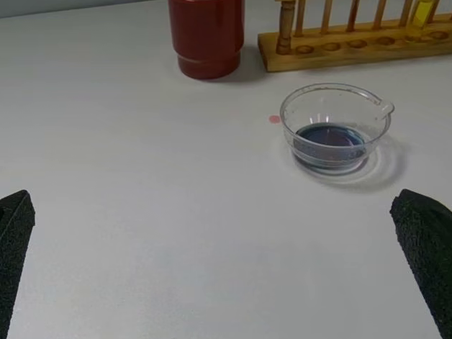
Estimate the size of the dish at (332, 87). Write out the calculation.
Physical span ~ 9.0 cm
Opposite edges: (280, 118), (384, 134)
Span in the image = sqrt((384 - 280)**2 + (134 - 118)**2) = 105 px
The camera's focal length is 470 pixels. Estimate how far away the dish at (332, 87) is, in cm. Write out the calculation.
Distance from the camera = focal length * physical span / span in the image = 470 * 9.0 / 105 = 40.3 cm
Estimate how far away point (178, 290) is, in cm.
32.9
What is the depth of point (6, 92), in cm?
52.4
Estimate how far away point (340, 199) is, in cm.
37.0
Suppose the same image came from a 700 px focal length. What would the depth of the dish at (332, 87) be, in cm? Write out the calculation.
Distance from the camera = focal length * physical span / span in the image = 700 * 9.0 / 105 = 60.0 cm
